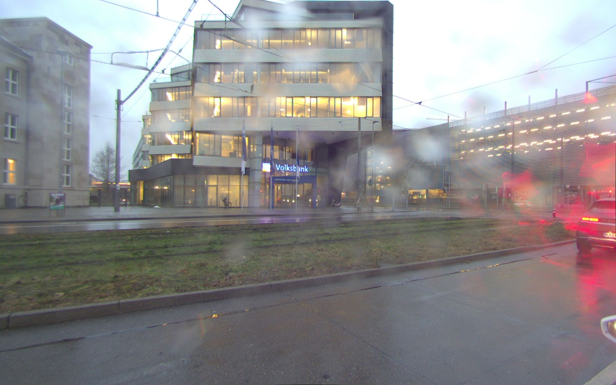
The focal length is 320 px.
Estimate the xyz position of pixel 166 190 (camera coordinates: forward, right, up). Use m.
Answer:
(39.95, -18.22, 0.56)

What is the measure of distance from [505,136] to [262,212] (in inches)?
3093

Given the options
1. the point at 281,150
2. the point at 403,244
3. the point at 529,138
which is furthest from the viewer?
the point at 529,138

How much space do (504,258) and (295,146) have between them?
811 inches

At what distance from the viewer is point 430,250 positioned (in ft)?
25.7

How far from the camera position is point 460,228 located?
13492 millimetres

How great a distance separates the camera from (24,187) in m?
26.5

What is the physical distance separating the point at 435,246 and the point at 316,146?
38031mm

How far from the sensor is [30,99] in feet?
87.5

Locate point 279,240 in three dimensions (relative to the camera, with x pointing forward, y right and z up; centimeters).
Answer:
(926, -91, -128)

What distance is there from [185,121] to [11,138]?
2850 centimetres

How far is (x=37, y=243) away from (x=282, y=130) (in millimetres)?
29041

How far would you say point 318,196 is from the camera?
43150 millimetres

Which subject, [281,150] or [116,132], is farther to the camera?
[281,150]

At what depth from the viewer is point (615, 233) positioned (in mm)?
8299

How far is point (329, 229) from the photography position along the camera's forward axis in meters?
13.2

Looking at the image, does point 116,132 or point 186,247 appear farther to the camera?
point 116,132

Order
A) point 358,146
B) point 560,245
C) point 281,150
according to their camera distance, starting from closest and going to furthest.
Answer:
point 560,245 → point 358,146 → point 281,150

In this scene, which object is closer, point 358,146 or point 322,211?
point 322,211

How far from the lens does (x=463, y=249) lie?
8.01 metres

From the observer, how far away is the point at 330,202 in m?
40.1

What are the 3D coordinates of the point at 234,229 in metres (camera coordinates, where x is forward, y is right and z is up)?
(11.81, -2.84, -1.26)

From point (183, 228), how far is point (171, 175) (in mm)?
27826
